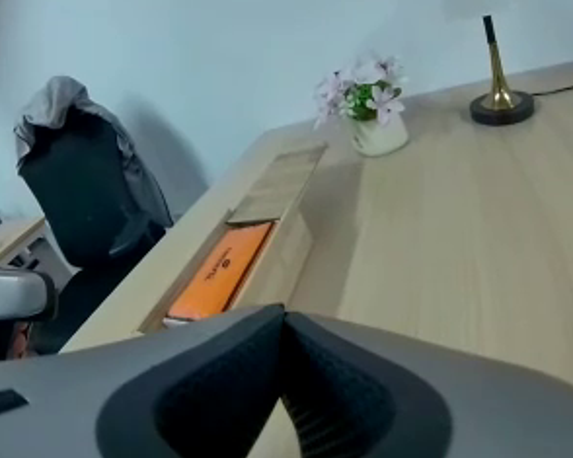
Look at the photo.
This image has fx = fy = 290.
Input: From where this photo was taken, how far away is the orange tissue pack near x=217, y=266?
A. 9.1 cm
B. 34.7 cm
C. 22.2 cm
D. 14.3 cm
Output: B
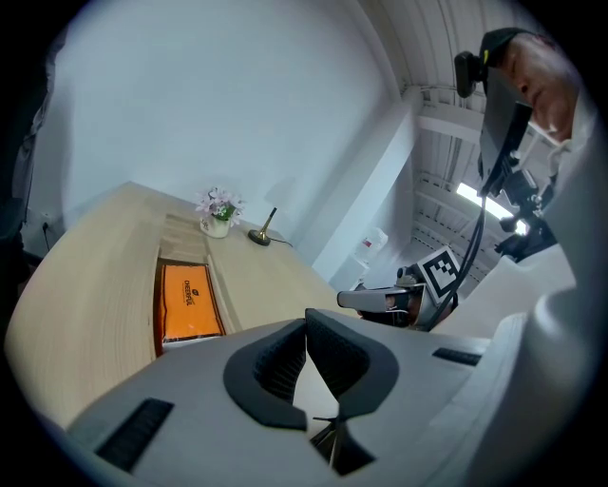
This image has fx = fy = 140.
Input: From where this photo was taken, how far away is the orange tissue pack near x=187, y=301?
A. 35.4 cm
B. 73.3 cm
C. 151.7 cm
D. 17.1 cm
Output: D
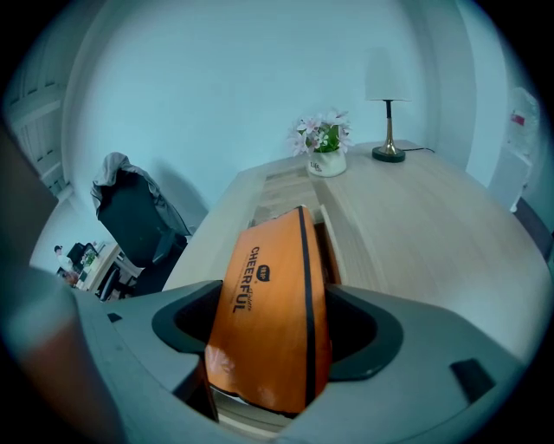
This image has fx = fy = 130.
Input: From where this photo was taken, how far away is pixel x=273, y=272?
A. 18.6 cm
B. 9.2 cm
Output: B
